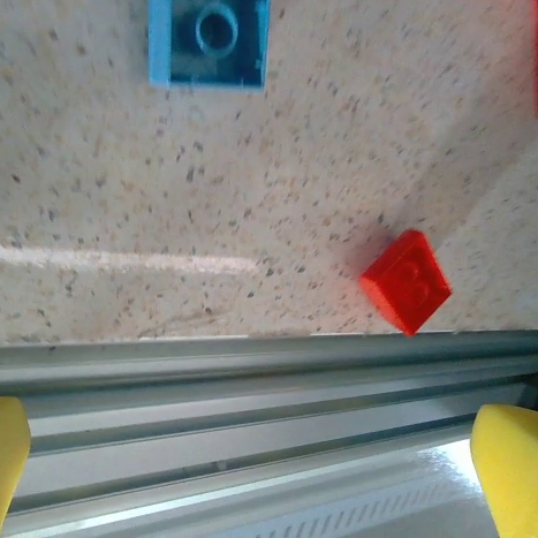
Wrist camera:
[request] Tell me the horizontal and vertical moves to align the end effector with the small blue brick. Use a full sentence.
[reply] The horizontal and vertical correction to target the small blue brick is 1.2 centimeters left and 7.4 centimeters up.
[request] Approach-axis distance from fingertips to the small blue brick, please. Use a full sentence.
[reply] The approach depth from the fingertips to the small blue brick is about 7.7 centimeters.
